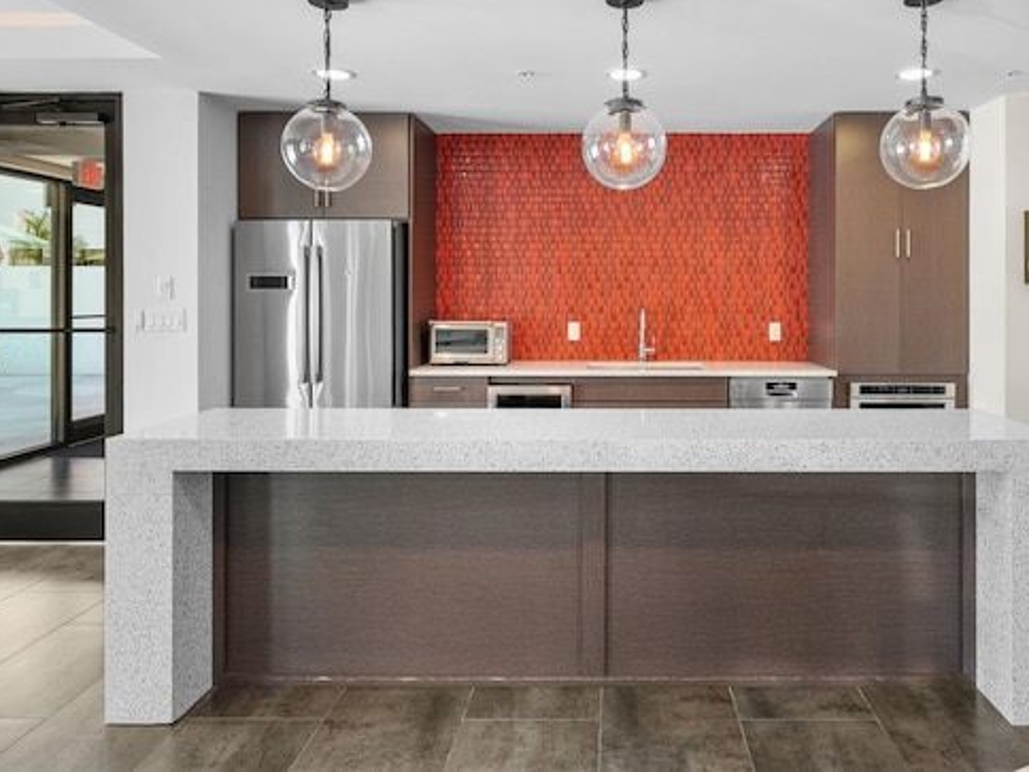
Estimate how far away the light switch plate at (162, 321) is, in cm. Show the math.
Endpoints: (137, 320), (187, 320)
Actual span ≈ 26.1 cm
Apparent span = 187 − 137 = 50 px
Focal length ≈ 970 px
Distance = focal length × actual span ÷ apparent span = 970 × 26.1 ÷ 50 = 506.3 cm
